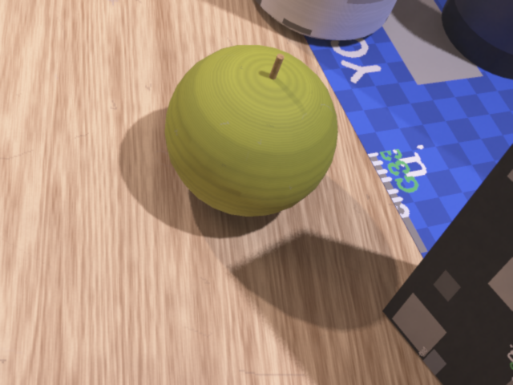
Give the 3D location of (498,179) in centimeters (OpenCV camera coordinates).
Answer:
(7.1, -0.4, 25.6)

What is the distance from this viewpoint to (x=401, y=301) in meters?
0.315

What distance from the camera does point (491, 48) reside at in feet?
1.359

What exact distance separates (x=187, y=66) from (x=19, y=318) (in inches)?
5.44

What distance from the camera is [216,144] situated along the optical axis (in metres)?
0.295

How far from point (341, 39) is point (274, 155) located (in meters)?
0.125

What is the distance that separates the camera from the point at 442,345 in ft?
1.003

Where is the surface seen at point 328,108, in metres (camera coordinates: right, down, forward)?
(0.025, -0.030, 0.310)

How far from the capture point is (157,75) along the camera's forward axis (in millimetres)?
368

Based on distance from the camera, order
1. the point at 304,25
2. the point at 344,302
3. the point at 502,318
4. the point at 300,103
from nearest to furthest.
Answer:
the point at 502,318 < the point at 300,103 < the point at 344,302 < the point at 304,25

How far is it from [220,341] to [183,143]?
2.76 inches

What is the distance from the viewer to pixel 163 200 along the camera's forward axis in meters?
0.331

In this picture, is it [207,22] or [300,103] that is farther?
[207,22]

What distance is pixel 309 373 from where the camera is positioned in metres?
0.305

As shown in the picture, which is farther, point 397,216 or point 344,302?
point 397,216

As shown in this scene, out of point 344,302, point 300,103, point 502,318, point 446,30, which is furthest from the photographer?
point 446,30

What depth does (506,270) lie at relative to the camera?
268 millimetres

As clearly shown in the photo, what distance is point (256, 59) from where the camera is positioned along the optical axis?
0.305m

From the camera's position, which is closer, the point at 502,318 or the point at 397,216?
the point at 502,318

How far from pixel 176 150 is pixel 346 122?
100 millimetres

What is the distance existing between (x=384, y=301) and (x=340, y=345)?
0.091ft

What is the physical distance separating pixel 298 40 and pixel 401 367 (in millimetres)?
163

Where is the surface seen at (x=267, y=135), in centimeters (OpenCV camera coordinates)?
(0.4, -1.9, 29.3)
